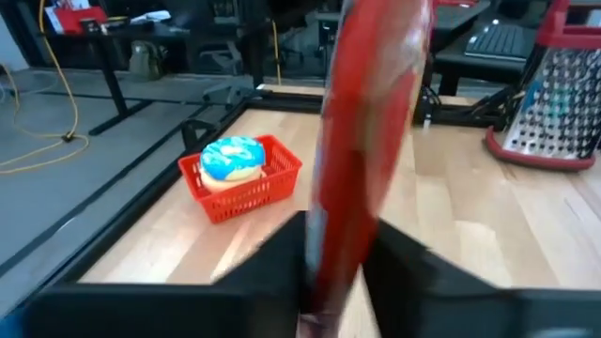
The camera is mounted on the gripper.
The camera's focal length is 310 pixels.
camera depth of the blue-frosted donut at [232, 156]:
15.2 inches
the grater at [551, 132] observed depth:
18.8 inches
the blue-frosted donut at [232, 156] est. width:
3.2 inches
